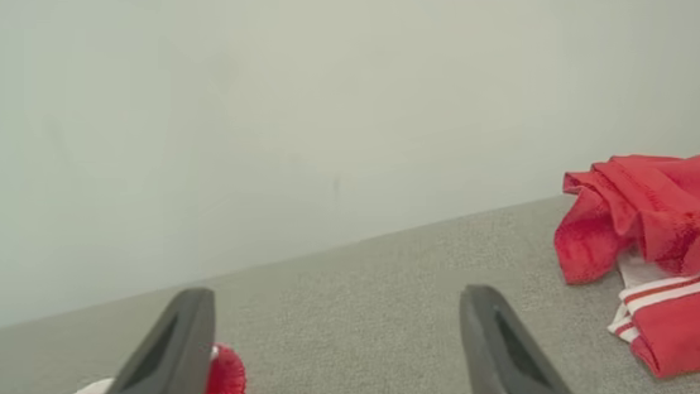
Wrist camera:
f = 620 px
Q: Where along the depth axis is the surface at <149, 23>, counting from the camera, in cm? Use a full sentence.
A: From the viewpoint of this photo, the surface at <149, 23> is 58.1 cm away.
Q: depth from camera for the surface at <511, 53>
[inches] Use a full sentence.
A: Seen from the camera, the surface at <511, 53> lies at a depth of 21.8 in.
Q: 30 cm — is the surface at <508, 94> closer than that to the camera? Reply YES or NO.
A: NO.
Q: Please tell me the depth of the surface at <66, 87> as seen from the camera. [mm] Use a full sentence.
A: From the viewpoint of this photo, the surface at <66, 87> is 607 mm away.
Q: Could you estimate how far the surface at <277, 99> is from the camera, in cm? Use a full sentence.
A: Relative to the camera, the surface at <277, 99> sits at a depth of 58.9 cm.
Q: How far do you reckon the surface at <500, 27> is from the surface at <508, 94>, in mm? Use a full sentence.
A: Measured point to point, the surface at <500, 27> and the surface at <508, 94> are 56 mm apart.
